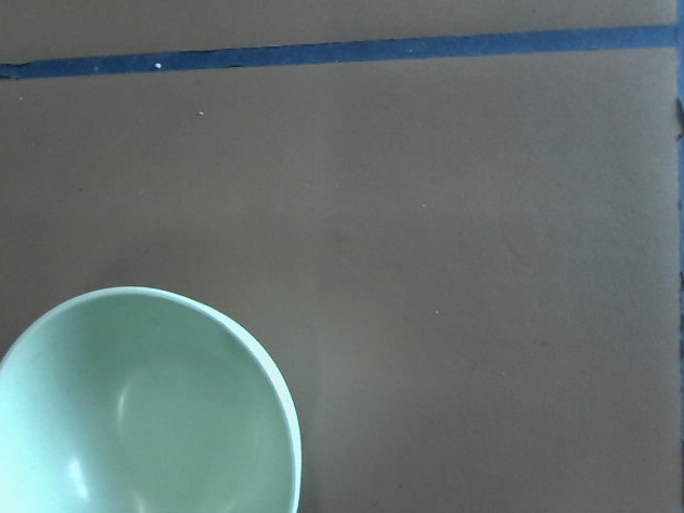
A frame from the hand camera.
Q: Depth estimate for the spot at <554, 41>, please.
A: 23.0 cm
Q: the depth at the spot at <333, 78>?
A: 24.5 cm
Q: For this image, determine the depth of the spot at <388, 366>.
A: 23.6 cm
Q: what is distance of the spot at <458, 109> to the camera
A: 23.5 cm
Q: Estimate the distance between the camera and the spot at <287, 56>.
A: 24.9 cm
Q: What is the distance between the camera and the spot at <161, 86>?
A: 25.8 cm
Q: Need depth of the spot at <607, 115> from the camera.
A: 22.6 cm
